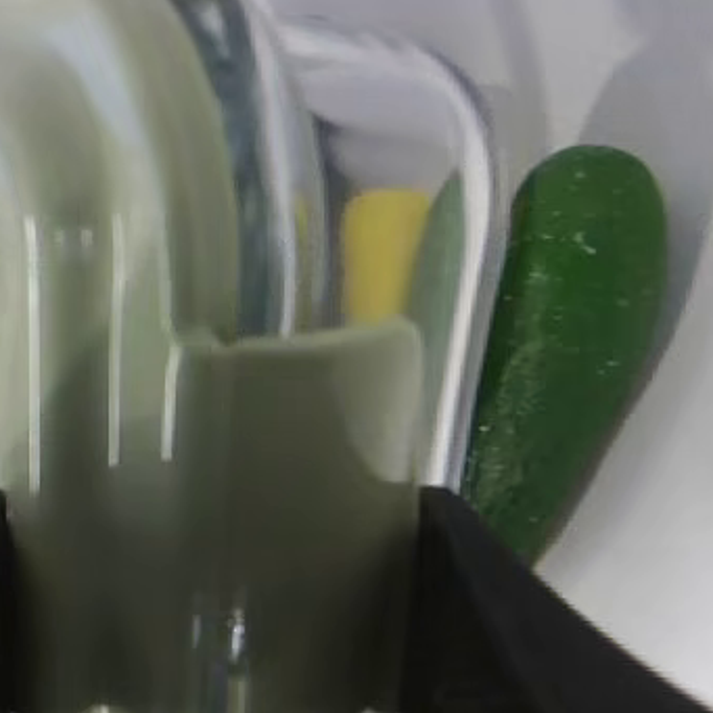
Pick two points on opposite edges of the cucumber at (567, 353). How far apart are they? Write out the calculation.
Physical size ≈ 3.7 cm
Opposite edges: (489, 339), (646, 369)
Size in the image = √((646 − 489)² + (369 − 339)²) = 160 px
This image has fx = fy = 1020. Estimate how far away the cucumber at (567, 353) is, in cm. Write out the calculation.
Depth = focal length × physical size ÷ size in the image = 1020 × 3.7 ÷ 160 = 23.6 cm
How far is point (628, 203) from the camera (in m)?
0.236
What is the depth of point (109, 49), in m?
0.094
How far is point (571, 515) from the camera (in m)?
0.295
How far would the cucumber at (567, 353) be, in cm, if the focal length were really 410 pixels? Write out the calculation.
Depth = focal length × physical size ÷ size in the image = 410 × 3.7 ÷ 160 = 9.5 cm
